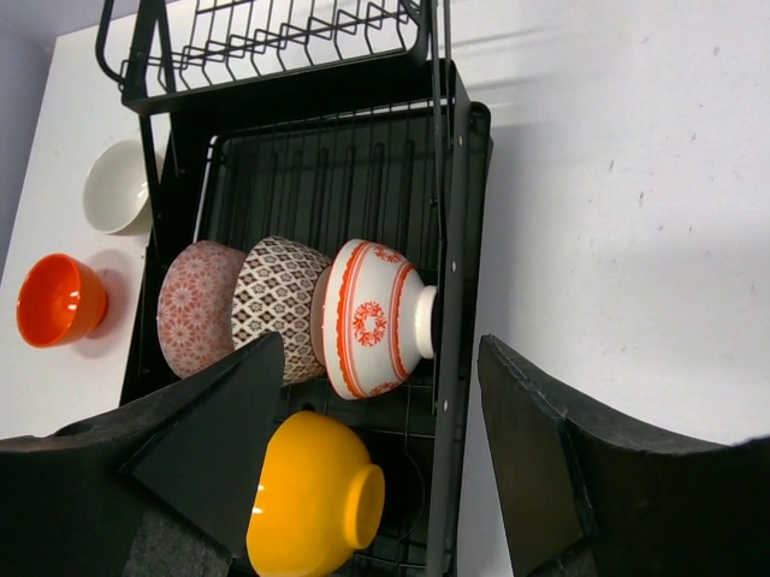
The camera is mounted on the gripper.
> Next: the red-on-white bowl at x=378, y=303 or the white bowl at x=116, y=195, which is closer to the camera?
The red-on-white bowl
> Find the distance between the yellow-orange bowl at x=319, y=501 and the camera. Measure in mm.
Approximately 287 mm
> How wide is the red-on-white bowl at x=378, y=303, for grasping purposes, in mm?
Approximately 68 mm
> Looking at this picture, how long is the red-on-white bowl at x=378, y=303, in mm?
Approximately 100 mm
